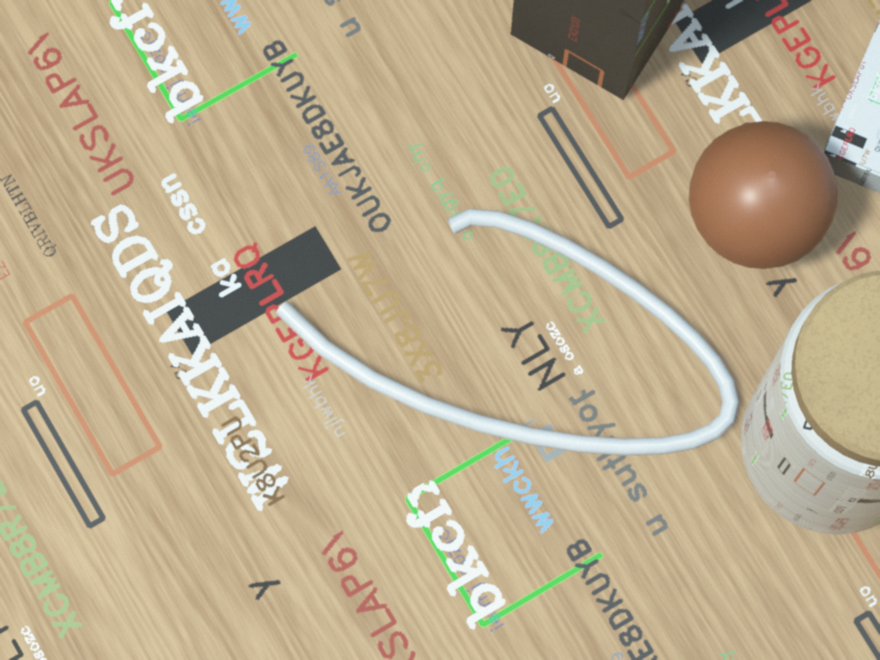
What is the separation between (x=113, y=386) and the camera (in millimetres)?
1089

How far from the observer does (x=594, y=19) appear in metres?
1.049

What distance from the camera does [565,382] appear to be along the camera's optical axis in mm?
1090

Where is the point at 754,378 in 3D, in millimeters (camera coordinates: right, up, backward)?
(122, -19, -1091)

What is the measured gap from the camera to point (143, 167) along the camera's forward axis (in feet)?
3.638

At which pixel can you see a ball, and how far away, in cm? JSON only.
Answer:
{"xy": [763, 195], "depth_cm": 105.0}

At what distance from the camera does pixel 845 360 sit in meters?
0.941

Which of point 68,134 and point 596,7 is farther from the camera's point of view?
point 68,134

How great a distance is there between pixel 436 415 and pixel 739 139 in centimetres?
15.7

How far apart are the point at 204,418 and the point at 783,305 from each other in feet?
0.753

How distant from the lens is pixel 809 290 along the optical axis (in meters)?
1.099

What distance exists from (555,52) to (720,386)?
0.148 m

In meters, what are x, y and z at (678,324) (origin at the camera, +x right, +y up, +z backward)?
(0.092, 0.002, -1.089)

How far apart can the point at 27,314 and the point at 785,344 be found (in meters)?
0.309

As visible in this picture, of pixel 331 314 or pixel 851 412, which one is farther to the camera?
pixel 331 314

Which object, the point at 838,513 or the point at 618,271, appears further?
the point at 618,271

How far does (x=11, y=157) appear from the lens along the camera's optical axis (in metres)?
1.110

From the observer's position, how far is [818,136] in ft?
3.652
